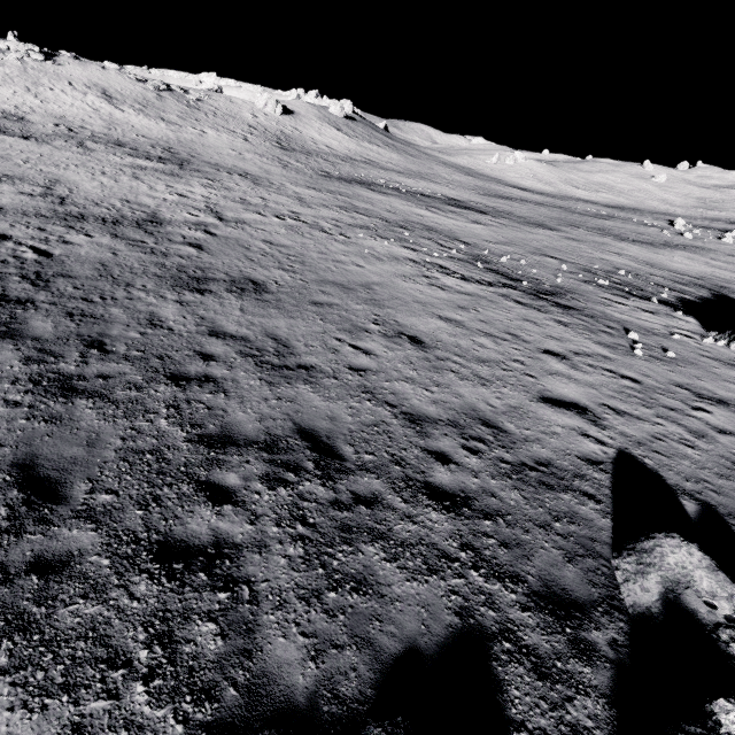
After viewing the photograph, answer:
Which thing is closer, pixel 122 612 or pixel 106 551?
pixel 122 612

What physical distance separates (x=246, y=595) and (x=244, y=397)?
4042 mm

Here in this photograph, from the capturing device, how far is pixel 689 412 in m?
10.7

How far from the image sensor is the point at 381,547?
5.38 metres

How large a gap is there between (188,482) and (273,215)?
62.4ft

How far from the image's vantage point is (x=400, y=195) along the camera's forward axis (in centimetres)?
3600

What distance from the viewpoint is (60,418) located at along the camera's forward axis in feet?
20.7

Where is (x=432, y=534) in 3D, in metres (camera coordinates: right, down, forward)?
(1.01, 2.61, 5.73)

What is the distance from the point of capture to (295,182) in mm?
31047

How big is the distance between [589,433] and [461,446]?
3732mm

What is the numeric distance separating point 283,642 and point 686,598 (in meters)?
5.60

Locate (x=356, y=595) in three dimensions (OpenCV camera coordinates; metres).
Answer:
(-0.14, 2.92, 4.71)

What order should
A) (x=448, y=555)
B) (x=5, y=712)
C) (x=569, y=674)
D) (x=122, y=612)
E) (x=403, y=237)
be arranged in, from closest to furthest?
(x=5, y=712), (x=122, y=612), (x=569, y=674), (x=448, y=555), (x=403, y=237)

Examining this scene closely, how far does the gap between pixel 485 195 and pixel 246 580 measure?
176 feet

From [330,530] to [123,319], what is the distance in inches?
313

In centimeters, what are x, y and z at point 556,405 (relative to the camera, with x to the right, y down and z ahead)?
(506, 103, 984)

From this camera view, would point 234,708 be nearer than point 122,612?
Yes

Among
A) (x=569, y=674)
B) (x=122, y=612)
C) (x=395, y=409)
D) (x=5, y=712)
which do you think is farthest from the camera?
(x=395, y=409)

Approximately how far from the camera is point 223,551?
488cm

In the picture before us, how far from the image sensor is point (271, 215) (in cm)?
2119

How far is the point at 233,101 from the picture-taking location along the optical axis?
55062mm

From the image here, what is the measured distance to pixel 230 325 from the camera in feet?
33.7

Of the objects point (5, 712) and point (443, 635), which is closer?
point (5, 712)
